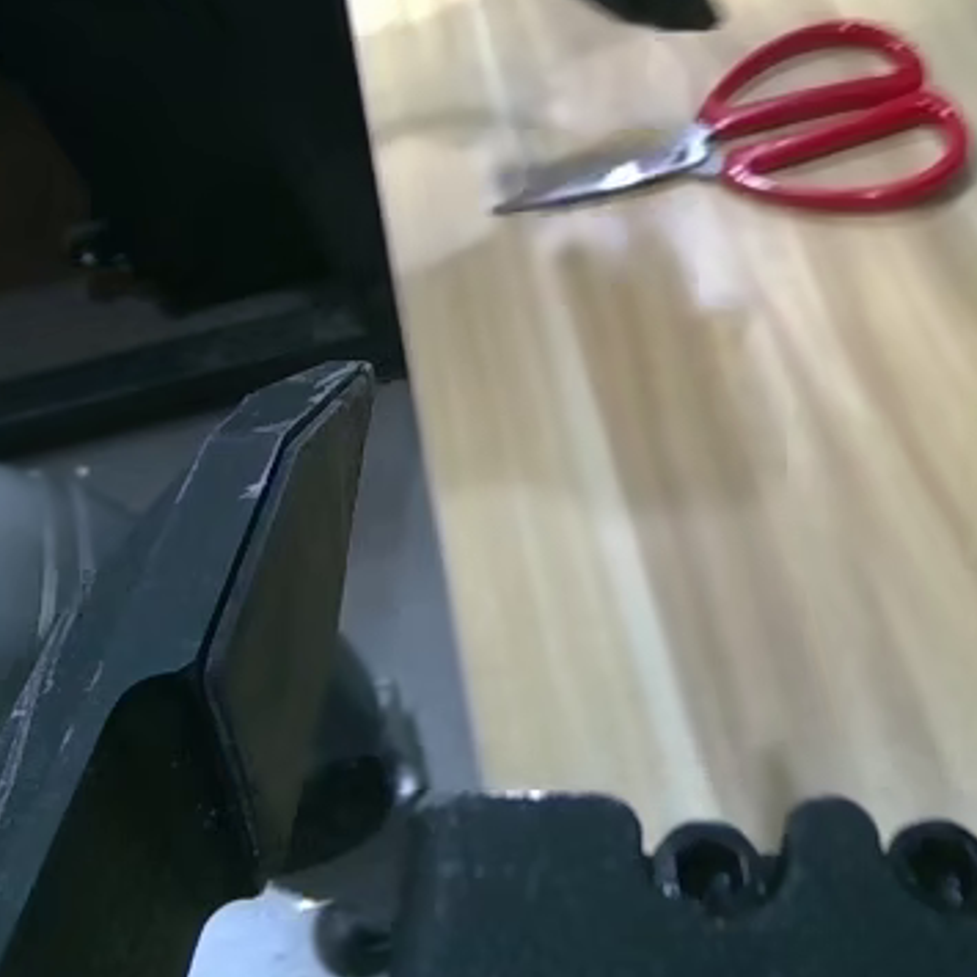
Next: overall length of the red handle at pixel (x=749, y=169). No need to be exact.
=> 8 centimetres
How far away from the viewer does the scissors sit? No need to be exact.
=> 39 centimetres
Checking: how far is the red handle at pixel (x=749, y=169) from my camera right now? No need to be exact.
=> 38 centimetres
